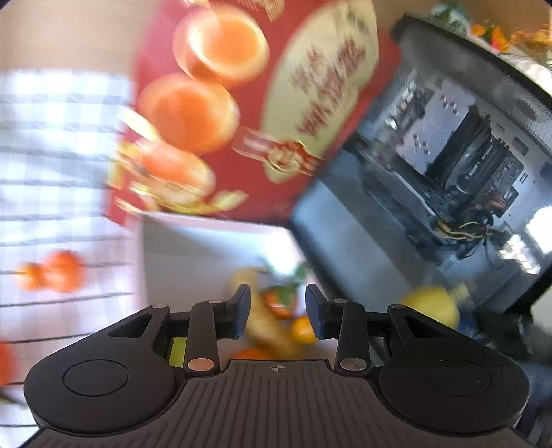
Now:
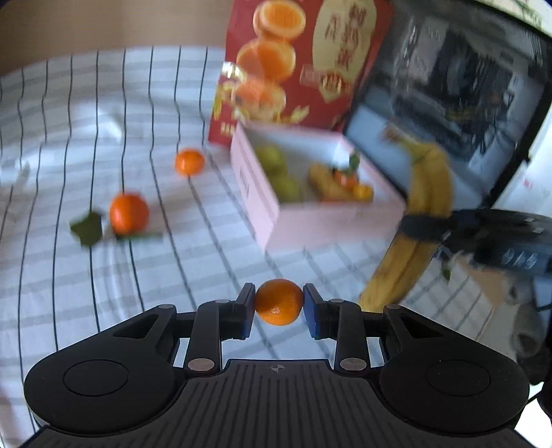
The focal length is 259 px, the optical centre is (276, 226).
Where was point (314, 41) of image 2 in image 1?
[272, 91]
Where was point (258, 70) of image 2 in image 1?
[177, 130]
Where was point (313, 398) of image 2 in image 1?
on the gripper
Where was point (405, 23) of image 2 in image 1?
[405, 77]
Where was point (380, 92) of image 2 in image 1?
[350, 162]
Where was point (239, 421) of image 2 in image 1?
on the gripper
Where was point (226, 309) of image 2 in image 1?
on the gripper
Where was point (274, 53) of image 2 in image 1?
[203, 105]
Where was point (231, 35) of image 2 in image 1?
[143, 66]
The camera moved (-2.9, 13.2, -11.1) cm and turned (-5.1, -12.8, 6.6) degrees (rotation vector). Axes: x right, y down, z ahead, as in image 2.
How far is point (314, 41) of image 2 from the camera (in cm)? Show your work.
Match in image 1: (272, 91)
Lens distortion: too large to triangulate
Estimated depth ≈ 31.8 cm
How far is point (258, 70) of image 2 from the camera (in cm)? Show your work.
Match in image 1: (177, 130)
Lens distortion: too large to triangulate
Estimated depth ≈ 33.9 cm
